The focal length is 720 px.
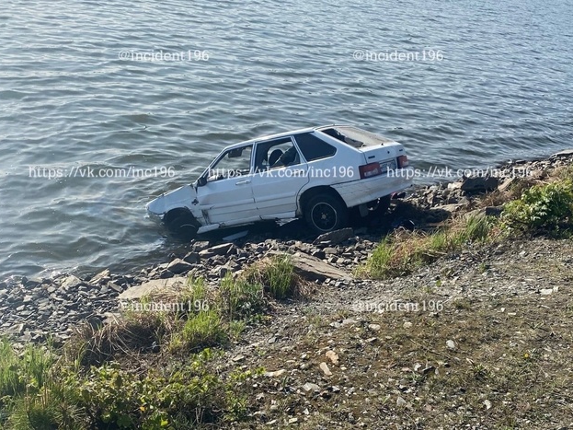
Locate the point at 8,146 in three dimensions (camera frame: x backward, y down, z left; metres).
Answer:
(-16.65, -1.57, 6.40)

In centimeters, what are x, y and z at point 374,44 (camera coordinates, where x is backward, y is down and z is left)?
(-3067, -719, -373)

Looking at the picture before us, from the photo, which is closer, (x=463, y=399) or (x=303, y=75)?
(x=463, y=399)

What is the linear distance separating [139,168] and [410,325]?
35.3ft

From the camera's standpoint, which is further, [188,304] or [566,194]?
[566,194]

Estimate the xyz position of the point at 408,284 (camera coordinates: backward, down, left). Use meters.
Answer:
(-8.56, 0.81, -1.44)

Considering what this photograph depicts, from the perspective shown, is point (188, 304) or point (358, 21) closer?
point (188, 304)

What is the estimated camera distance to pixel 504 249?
364 inches

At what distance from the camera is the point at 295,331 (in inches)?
285

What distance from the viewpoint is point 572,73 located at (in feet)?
102

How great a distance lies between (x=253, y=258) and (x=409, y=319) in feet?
15.4

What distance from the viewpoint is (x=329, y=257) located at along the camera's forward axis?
1102cm

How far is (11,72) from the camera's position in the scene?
21277 millimetres

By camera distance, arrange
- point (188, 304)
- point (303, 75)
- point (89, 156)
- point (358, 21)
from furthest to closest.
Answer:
point (358, 21), point (303, 75), point (89, 156), point (188, 304)

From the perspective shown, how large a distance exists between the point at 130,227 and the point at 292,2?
86.6ft

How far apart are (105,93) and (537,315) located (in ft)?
54.0

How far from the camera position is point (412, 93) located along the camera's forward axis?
24.8m

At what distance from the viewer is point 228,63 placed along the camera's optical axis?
83.0 feet

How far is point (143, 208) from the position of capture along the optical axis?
572 inches

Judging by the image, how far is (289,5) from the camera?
119ft

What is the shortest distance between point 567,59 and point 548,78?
16.1 ft

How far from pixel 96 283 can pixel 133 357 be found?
4024 millimetres

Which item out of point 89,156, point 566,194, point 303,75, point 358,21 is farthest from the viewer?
point 358,21
